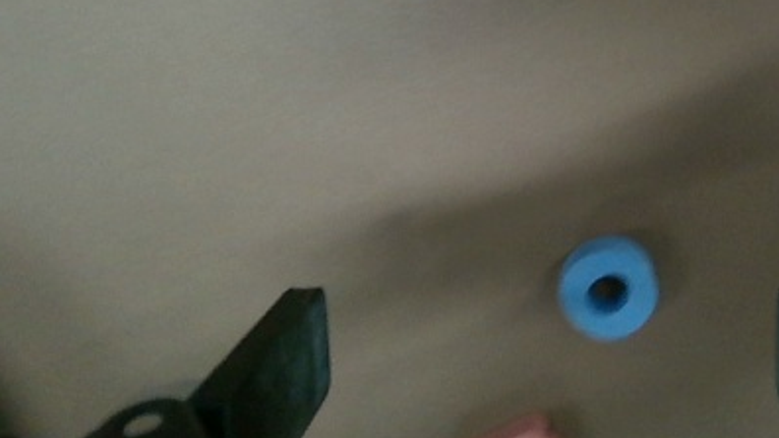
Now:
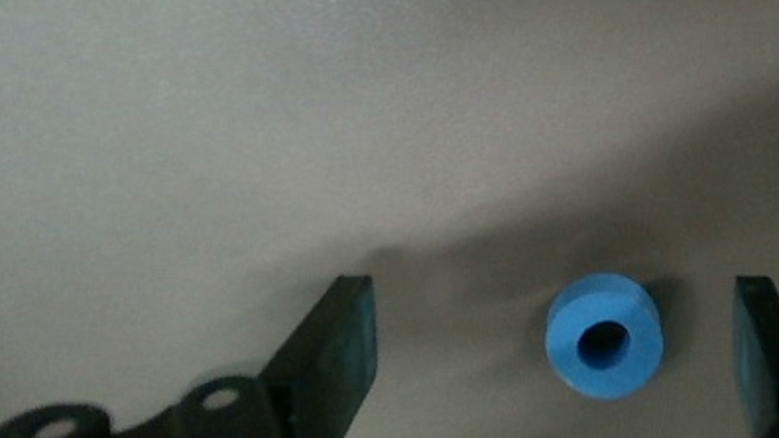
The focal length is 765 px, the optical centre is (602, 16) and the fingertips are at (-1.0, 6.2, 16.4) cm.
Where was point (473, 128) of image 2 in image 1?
[488, 106]
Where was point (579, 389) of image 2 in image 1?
[585, 333]
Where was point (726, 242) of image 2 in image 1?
[725, 198]
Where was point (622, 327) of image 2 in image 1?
[624, 279]
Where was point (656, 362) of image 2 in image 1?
[652, 307]
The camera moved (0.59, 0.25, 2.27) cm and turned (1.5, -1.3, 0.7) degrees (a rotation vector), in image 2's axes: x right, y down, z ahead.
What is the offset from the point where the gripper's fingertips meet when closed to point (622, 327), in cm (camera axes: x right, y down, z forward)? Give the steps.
Match in image 1: (624, 279)
Lens distortion: small
Without the rotation = (624, 279) rotated by (-1.5, 1.3, -0.7) degrees = (645, 301)
Disparity in y = 301 - 327 = -26 px
Pixels from centre = 301 - 16 = 285 px
Depth = (focal length * move down - pixels from centre * move ahead) / disparity = (765 * 0.25 - 285 * 2.27) / (-26) = (191.25 - 646.95) / (-26) = -455.7 / (-26) = 17.5 cm
Right of the camera = (x - centre x) * depth / focal length = (622 - 602) * 17.5 / 765 = 0.5 cm
Down from the camera = (y - centre y) * depth / focal length = (327 - 16) * 17.5 / 765 = 7.1 cm
From the fingertips = (right, down, depth) - fingertips = (0.5, 7.1, 17.5) - (-1.0, 6.2, 16.4) = (1.5, 0.9, 1.1) cm
Between the fingers? maybe
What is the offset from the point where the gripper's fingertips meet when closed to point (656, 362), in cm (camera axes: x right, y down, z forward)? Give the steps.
Match in image 1: (652, 307)
Lens distortion: small
Without the rotation = (652, 307) rotated by (-1.5, 1.3, -0.7) degrees = (674, 330)
Disparity in y = 330 - 362 = -32 px
Pixels from centre = 330 - 16 = 314 px
Depth = (focal length * move down - pixels from centre * move ahead) / disparity = (765 * 0.25 - 314 * 2.27) / (-32) = (191.25 - 712.78) / (-32) = -521.53 / (-32) = 16.3 cm
Right of the camera = (x - centre x) * depth / focal length = (656 - 602) * 16.3 / 765 = 1.2 cm
Down from the camera = (y - centre y) * depth / focal length = (362 - 16) * 16.3 / 765 = 7.4 cm
From the fingertips = (right, down, depth) - fingertips = (1.2, 7.4, 16.3) - (-1.0, 6.2, 16.4) = (2.2, 1.2, -0.1) cm
Between the fingers? maybe
